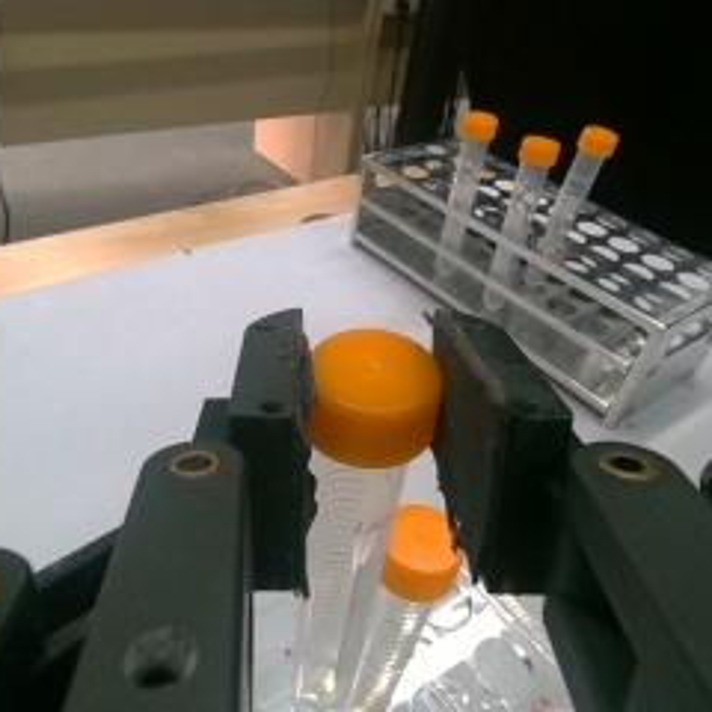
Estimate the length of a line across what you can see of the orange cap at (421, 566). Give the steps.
True span ≈ 2.2 cm
Edge pixels: (414, 602), (433, 508)
Span in pixels = √((433 − 414)² + (602 − 508)²) = 96 px
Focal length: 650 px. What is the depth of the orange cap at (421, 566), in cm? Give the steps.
Distance from the camera = focal length × true span ÷ span in pixels = 650 × 2.2 ÷ 96 = 14.9 cm
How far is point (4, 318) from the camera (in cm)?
40.1
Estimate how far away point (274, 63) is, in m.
1.68
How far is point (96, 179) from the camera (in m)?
2.15
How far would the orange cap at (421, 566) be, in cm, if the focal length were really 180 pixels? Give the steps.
Distance from the camera = focal length × true span ÷ span in pixels = 180 × 2.2 ÷ 96 = 4.1 cm
